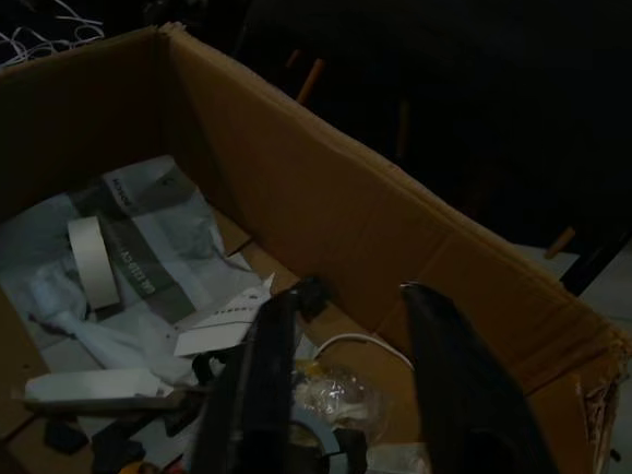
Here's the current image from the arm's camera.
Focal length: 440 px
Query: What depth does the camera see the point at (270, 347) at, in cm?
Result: 8.1 cm
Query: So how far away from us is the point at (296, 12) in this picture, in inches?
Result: 17.3 in
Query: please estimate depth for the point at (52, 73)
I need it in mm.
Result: 272 mm
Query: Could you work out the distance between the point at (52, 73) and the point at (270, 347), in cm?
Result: 27.4 cm
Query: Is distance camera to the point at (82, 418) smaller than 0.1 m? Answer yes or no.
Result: no
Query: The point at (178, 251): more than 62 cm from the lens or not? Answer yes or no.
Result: no
